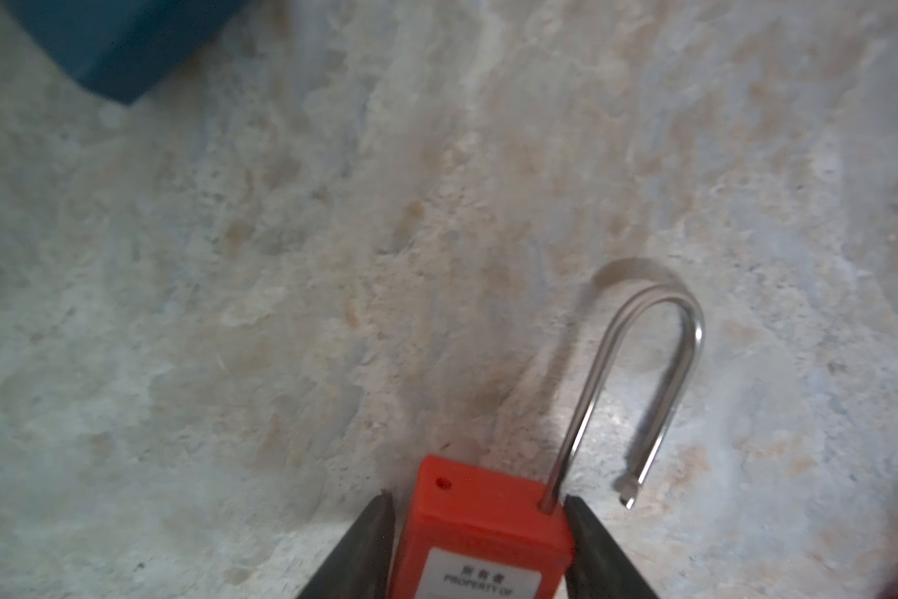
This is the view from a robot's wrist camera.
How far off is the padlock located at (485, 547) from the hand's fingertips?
approximately 1.7 centimeters

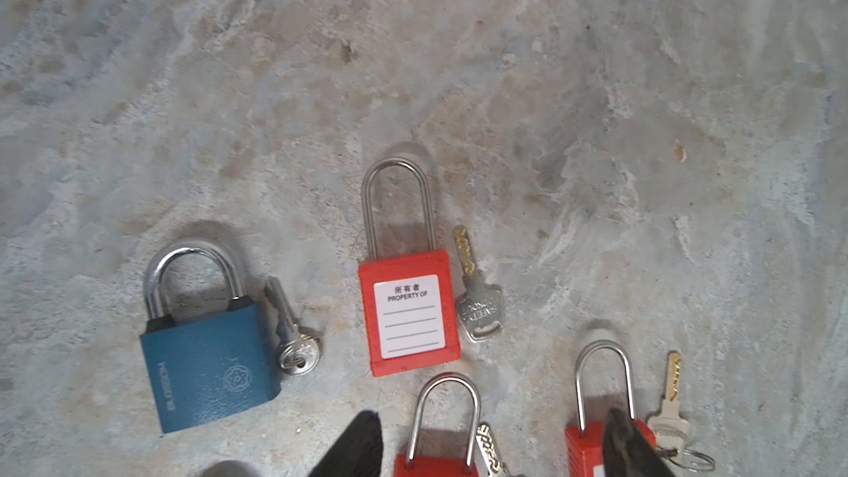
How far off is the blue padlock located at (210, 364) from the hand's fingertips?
approximately 12.9 centimeters

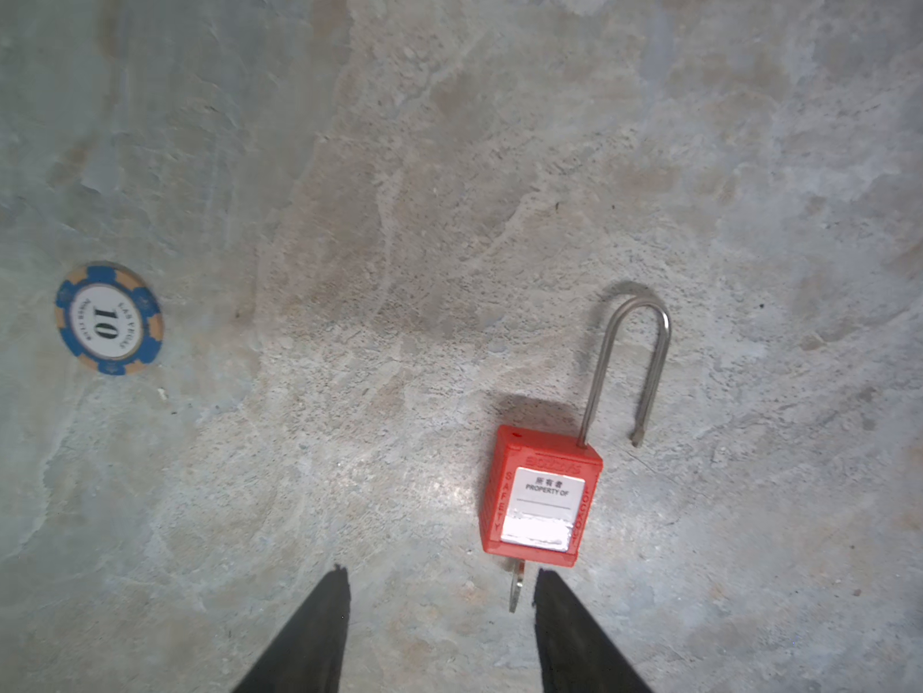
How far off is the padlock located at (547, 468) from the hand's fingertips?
approximately 6.9 centimeters

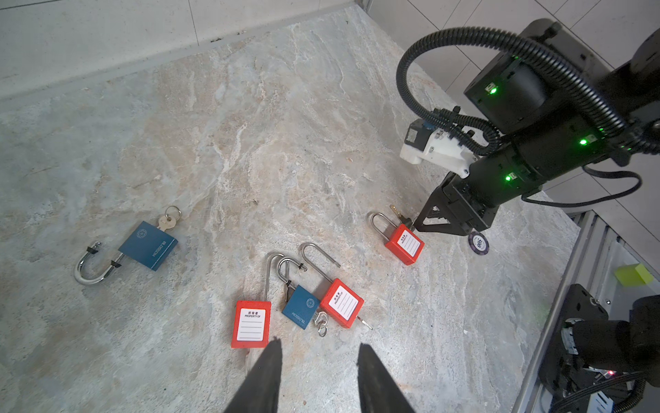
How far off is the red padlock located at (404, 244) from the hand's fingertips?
approximately 28.1 centimeters

